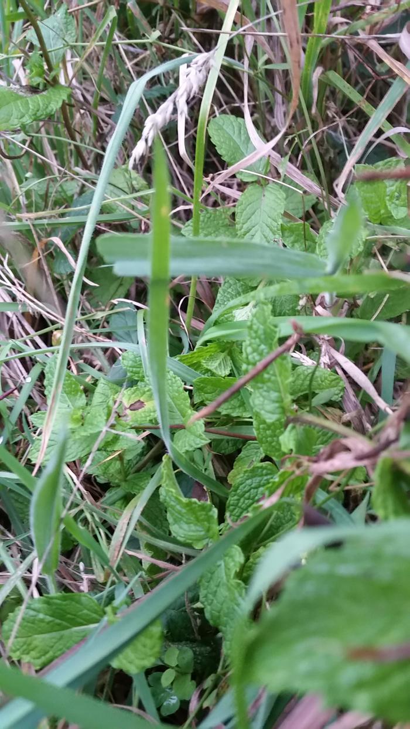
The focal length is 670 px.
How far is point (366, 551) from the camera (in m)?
0.150
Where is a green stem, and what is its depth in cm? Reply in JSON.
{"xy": [89, 233], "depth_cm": 27.8}
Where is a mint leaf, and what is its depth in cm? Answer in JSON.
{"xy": [268, 382], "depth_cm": 23.7}
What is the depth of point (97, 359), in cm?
35.5
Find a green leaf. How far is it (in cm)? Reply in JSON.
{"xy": [208, 257], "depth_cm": 21.0}
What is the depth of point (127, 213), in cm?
36.6
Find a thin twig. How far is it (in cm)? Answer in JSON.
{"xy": [246, 378], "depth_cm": 22.3}
